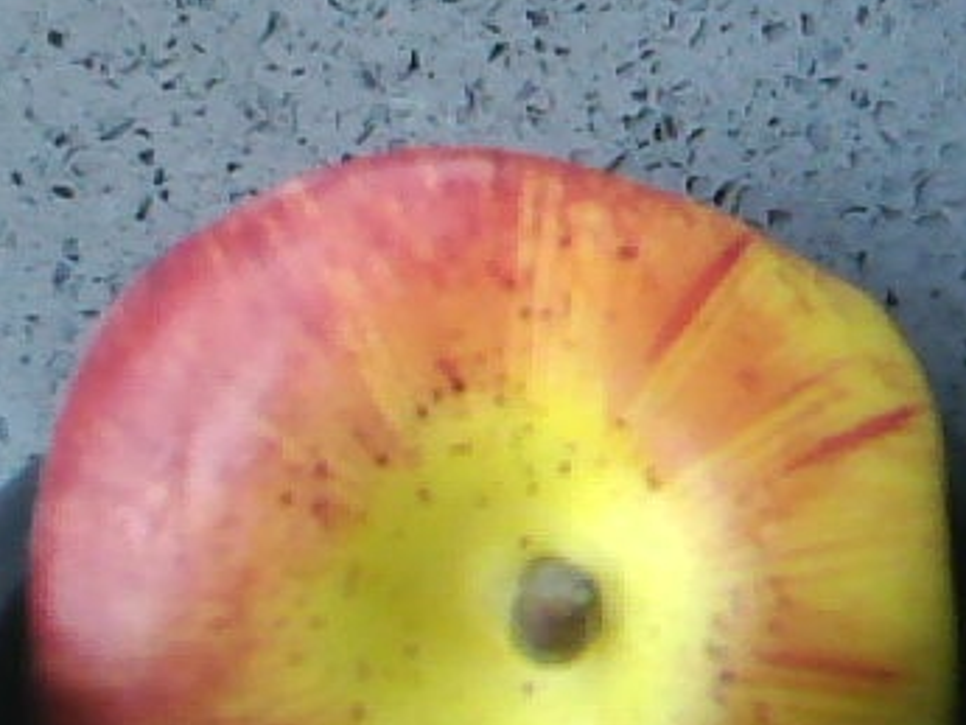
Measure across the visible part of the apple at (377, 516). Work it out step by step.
Real size ~ 5.7 cm
Edges: (37, 516), (945, 516)
Apparent size = 945 - 37 = 908 px
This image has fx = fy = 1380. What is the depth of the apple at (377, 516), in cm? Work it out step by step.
Distance = focal length * real size / apparent size = 1380 * 5.7 / 908 = 8.7 cm
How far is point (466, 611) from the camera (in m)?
0.086
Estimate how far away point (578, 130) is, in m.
0.158
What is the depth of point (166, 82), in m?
0.161
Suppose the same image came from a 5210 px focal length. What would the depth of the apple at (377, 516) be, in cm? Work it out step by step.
Distance = focal length * real size / apparent size = 5210 * 5.7 / 908 = 32.7 cm
